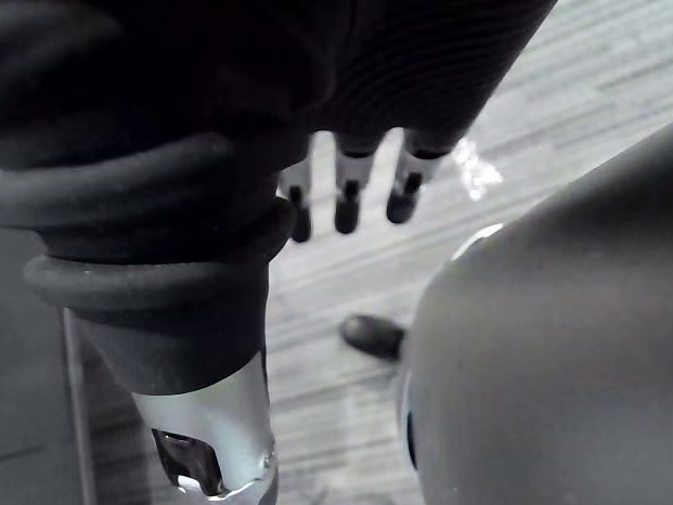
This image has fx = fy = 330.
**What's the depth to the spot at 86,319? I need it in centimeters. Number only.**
6.5

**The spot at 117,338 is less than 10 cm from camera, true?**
yes

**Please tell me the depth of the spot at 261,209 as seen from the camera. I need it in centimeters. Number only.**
6.8

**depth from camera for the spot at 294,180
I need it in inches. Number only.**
6.5

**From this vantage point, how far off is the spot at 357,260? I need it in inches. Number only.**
21.3

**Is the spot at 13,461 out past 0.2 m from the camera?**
yes

